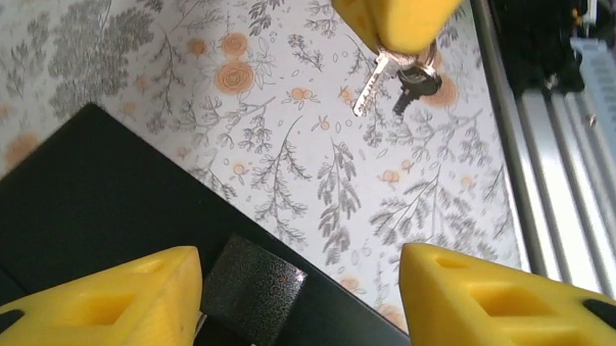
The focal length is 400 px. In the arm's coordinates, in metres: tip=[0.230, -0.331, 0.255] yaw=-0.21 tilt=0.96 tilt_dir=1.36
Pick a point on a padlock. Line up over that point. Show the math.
Padlock: at (254, 289)
Where the gripper would land: (299, 286)
Gap right in the picture ≈ -0.015 m
Gap up in the picture ≈ 0.000 m
Picture right, in the arm's axes = (cos(yaw), sin(yaw)) = (cos(-0.21), sin(-0.21)) = (0.978, -0.208)
Picture up, in the arm's axes = (-sin(yaw), cos(yaw)) = (0.208, 0.978)
Move = gap right × picture right + gap up × picture up = -0.015 × (0.978, -0.208) + 0.000 × (0.208, 0.978) = (-0.015, 0.003) m
New position = tip + move = (0.230, -0.331) + (-0.015, 0.003) = (0.215, -0.328) m
Length of the move = √((-0.015)² + 0.003²) = 0.015 m
Lined up to begin with (within 0.02 m)? 0.015 < 0.02, so yes
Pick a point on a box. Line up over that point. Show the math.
Box: at (86, 199)
Where the gripper would land: (299, 286)
Gap right in the picture ≈ -0.088 m
Gap up in the picture ≈ 0.035 m
Picture right, in the arm's axes = (cos(yaw), sin(yaw)) = (cos(-0.21), sin(-0.21)) = (0.978, -0.208)
Picture up, in the arm's axes = (-sin(yaw), cos(yaw)) = (0.208, 0.978)
Move = gap right × picture right + gap up × picture up = -0.088 × (0.978, -0.208) + 0.035 × (0.208, 0.978) = (-0.079, 0.053) m
New position = tip + move = (0.230, -0.331) + (-0.079, 0.053) = (0.151, -0.278) m
Length of the move = √((-0.079)² + 0.053²) = 0.095 m
Lined up to begin with (within 0.02 m)? 0.095 ≥ 0.02, so no
